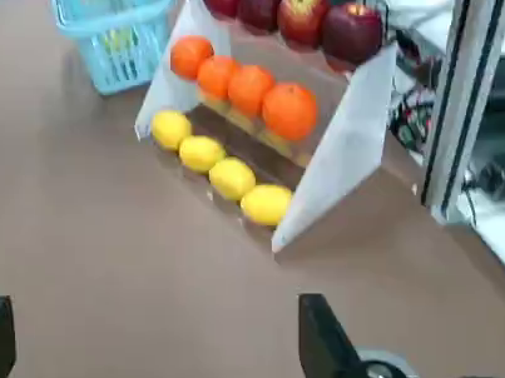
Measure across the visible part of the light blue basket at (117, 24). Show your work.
Physical span ≈ 19.7 cm
Edges: (68, 36), (171, 7)
Apparent span = sqrt((171 - 68)^2 + (36 - 7)^2) = 107 px
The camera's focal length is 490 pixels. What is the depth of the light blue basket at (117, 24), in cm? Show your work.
Distance from the camera = focal length * physical span / apparent span = 490 * 19.7 / 107 = 90.2 cm
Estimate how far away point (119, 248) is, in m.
0.712
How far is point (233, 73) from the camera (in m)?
0.753
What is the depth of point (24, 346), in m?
0.612
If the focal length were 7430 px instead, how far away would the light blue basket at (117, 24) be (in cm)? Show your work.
Distance from the camera = focal length * physical span / apparent span = 7430 * 19.7 / 107 = 1368.0 cm
